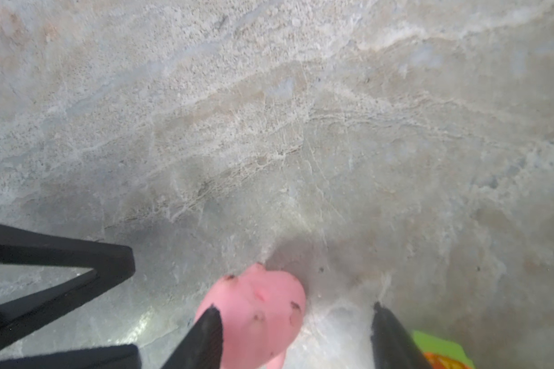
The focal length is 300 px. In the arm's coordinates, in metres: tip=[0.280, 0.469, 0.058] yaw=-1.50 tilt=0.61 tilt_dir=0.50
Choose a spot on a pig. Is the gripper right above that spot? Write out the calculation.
Pig: at (257, 317)
Spot straight below the gripper: (319, 282)
Offset right in the picture ≈ -0.016 m
Offset up in the picture ≈ -0.003 m
Picture right, in the arm's axes = (cos(yaw), sin(yaw)) = (cos(-1.50), sin(-1.50)) = (0.071, -0.997)
Picture up, in the arm's axes = (-sin(yaw), cos(yaw)) = (0.997, 0.071)
Move = offset right × picture right + offset up × picture up = -0.016 × (0.071, -0.997) + (-0.003) × (0.997, 0.071) = (-0.004, 0.016) m
Goal = tip + move = (0.280, 0.469) + (-0.004, 0.016) = (0.276, 0.485) m
Distance to move = √((-0.004)² + 0.016²) = 0.016 m
Lined up (within 0.02 m)? 0.016 < 0.02, so yes
